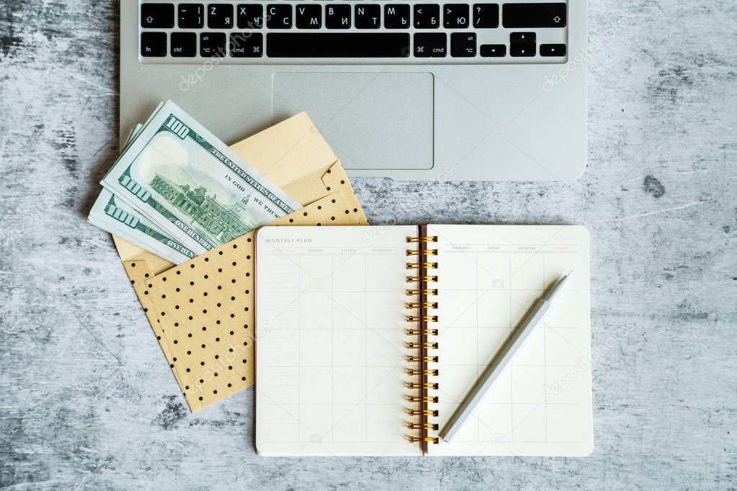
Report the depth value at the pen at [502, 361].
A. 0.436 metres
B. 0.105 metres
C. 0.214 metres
A

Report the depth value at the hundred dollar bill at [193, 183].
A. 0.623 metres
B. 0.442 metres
B

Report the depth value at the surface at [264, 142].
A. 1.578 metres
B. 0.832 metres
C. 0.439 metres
C

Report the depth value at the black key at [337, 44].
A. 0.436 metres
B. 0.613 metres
A

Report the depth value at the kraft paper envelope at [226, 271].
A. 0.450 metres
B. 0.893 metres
A

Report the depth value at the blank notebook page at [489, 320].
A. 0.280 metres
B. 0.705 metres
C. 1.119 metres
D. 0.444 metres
D

